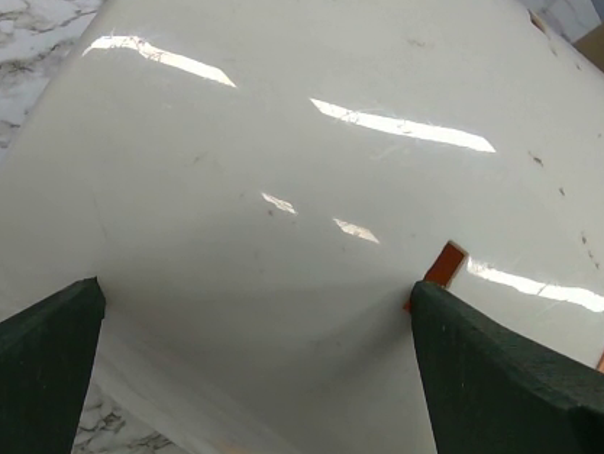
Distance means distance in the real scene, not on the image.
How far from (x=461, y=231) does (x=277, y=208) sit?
4.9 centimetres

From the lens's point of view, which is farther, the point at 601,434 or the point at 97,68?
the point at 97,68

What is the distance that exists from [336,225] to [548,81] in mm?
83

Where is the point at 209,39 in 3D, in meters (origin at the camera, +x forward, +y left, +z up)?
(0.133, 0.022, 0.044)

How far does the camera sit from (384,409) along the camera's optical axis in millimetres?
157

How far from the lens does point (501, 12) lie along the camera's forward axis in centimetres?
17.4

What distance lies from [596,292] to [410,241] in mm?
60

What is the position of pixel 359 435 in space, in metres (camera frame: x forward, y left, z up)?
(0.161, -0.016, -0.059)

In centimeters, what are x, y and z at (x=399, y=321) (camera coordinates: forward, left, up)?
(14.8, -2.5, -2.4)

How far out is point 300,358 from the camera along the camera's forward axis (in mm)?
148

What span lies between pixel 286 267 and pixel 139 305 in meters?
0.038

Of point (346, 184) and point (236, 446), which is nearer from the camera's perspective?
point (346, 184)

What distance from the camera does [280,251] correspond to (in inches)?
5.44

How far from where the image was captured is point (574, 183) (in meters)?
0.164

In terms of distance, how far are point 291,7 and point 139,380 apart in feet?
0.356

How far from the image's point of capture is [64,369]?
0.122m

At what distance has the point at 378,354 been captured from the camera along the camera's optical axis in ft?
0.491

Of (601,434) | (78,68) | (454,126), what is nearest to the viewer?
(601,434)

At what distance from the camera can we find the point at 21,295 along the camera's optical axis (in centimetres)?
14.4

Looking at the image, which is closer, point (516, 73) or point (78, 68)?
point (78, 68)

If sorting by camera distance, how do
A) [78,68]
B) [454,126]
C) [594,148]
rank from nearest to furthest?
[78,68] < [454,126] < [594,148]

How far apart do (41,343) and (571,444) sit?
94 mm

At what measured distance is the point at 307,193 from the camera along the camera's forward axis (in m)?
0.138
